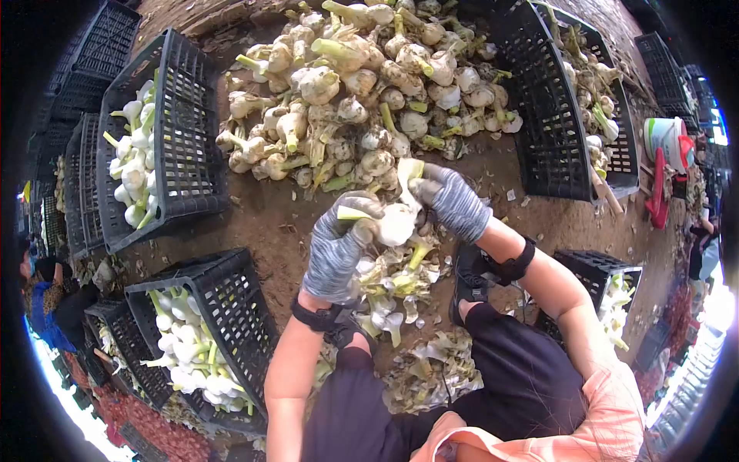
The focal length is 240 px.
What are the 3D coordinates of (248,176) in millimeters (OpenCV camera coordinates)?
(-301, -136, 479)

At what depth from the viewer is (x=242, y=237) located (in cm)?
51.1

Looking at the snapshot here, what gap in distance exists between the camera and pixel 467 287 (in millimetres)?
490

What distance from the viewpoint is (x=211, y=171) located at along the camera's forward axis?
0.436m

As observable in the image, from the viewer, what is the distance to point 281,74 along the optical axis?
0.391 meters

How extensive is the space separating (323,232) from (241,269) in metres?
0.348

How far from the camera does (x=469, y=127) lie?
1.432 ft

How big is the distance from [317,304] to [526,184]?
0.548 m

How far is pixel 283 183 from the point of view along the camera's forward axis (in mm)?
484

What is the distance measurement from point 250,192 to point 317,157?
0.223m

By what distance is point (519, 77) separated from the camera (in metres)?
0.389

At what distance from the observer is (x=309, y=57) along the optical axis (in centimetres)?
37.7

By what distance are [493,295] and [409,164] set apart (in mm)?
485

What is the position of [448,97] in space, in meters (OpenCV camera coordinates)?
(0.133, -0.257, 0.376)

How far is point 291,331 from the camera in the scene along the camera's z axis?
0.287 meters

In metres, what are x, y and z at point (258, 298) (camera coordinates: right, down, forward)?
(-0.298, 0.159, 0.523)
